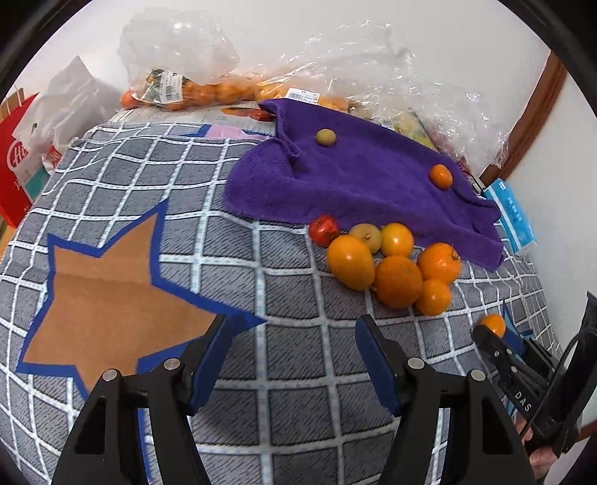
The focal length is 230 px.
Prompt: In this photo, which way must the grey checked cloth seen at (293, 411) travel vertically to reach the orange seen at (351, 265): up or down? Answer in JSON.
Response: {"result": "up"}

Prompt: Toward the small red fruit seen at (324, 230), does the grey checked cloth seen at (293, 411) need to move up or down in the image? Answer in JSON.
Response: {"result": "up"}

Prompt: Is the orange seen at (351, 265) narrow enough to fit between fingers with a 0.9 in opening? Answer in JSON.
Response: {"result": false}

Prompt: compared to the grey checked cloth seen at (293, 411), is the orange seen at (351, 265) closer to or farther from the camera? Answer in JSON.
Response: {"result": "farther"}

